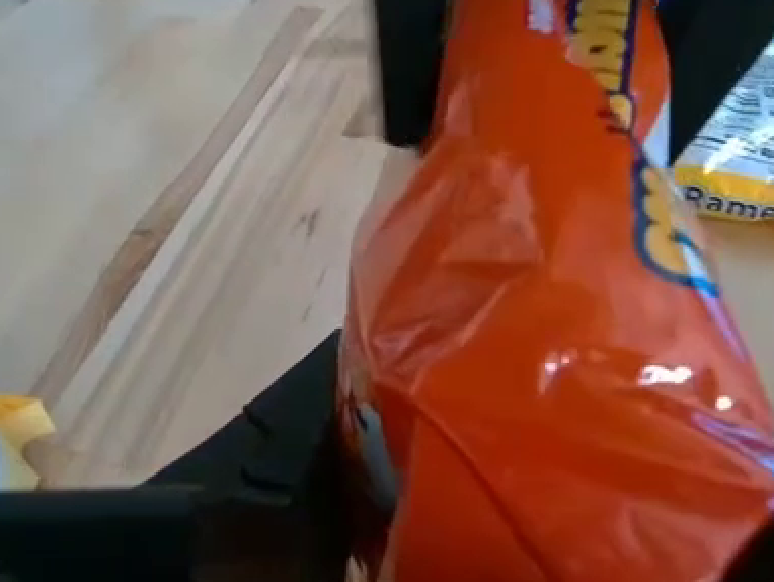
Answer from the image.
- From the wrist cam's point of view, where is the yellow Maruchan noodle packet at pixel <758, 169> relative to the gripper's aim, horizontally and vertically (centimetres)? Use signs: + is left and up.
= (-11.2, 0.1)
- How much further along its pointing direction must the tool tip go to reach the level of the yellow Maruchan noodle packet at pixel <758, 169> (centimetres)?
= 12.1
